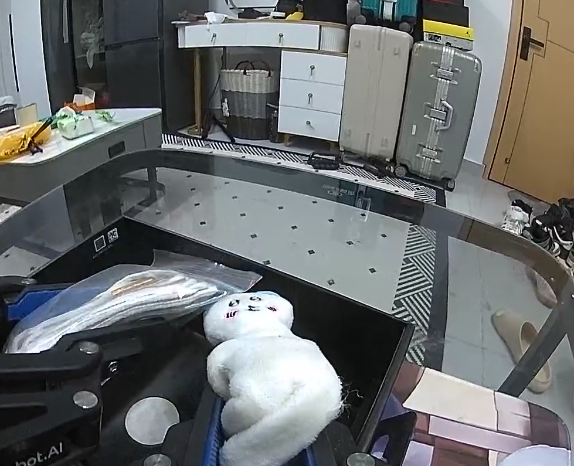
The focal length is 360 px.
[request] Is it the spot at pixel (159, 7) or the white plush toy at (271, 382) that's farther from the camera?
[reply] spot at pixel (159, 7)
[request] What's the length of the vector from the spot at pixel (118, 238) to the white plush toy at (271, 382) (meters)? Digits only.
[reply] 0.159
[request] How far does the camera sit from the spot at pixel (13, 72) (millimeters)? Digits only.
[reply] 2318
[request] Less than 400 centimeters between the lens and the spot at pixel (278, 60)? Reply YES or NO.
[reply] YES
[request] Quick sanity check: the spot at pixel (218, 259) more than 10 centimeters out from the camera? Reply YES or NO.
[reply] YES
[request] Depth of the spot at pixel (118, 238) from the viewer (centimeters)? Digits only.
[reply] 20.3
